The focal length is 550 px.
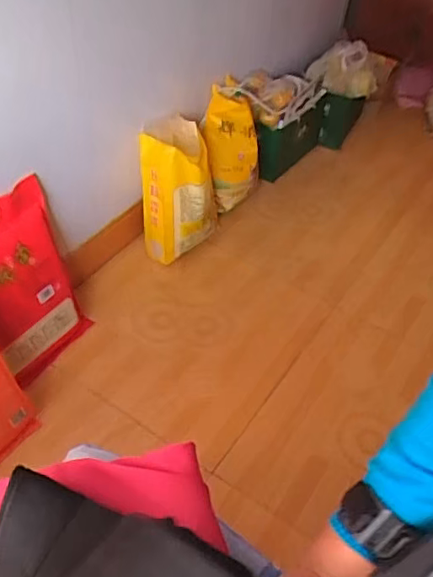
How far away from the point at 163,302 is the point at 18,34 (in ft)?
2.286

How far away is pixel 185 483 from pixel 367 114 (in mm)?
1674

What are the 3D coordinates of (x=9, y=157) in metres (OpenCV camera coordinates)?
(-0.603, -0.382, 1.611)

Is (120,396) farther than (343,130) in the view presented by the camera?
No

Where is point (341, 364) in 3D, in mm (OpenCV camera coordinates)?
(314, 191, 1382)

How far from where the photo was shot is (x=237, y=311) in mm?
1471

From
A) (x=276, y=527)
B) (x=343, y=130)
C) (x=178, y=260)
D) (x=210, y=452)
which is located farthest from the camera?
(x=343, y=130)

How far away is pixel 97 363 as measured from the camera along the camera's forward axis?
52.36 inches

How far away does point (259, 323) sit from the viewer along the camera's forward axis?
1.458 m

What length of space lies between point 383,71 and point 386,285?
0.809 m

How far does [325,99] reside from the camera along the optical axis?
180.8 cm

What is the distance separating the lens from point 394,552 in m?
0.396

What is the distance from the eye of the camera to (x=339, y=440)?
125.1cm

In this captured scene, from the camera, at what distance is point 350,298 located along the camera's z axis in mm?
1533

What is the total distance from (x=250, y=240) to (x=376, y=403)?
588mm

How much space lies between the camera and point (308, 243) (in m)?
1.633

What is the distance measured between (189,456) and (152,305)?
2.896 feet

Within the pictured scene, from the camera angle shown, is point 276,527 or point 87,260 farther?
point 87,260

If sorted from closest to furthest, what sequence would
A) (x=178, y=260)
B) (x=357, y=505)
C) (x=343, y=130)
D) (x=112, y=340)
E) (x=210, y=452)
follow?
(x=357, y=505)
(x=210, y=452)
(x=112, y=340)
(x=178, y=260)
(x=343, y=130)

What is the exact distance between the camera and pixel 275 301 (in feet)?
4.920

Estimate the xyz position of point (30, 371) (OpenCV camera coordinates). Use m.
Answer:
(-0.422, 0.187, 1.231)

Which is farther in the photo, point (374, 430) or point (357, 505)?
point (374, 430)

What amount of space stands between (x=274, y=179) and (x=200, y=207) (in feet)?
1.221
